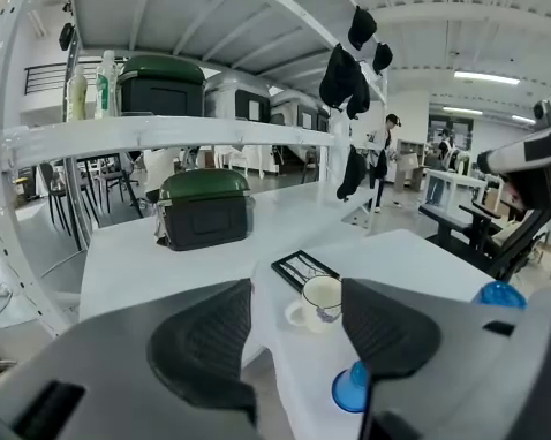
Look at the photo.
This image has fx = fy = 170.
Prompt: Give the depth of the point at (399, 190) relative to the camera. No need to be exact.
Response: 3.7 m

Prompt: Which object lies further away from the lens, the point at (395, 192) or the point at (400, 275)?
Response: the point at (395, 192)

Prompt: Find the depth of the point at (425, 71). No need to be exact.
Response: 2.1 m

